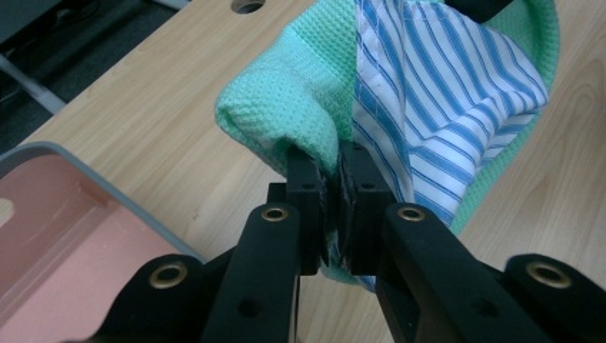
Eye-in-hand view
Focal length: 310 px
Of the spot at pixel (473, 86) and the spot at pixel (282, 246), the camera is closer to the spot at pixel (282, 246).
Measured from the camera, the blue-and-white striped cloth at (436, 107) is 4.7 inches away.
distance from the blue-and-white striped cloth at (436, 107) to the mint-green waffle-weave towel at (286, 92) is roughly 2.4 inches
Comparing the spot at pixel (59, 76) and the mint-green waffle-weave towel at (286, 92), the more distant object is the spot at pixel (59, 76).
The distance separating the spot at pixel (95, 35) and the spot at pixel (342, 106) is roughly 76.0 inches.
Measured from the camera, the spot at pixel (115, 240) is 10.8 inches away.
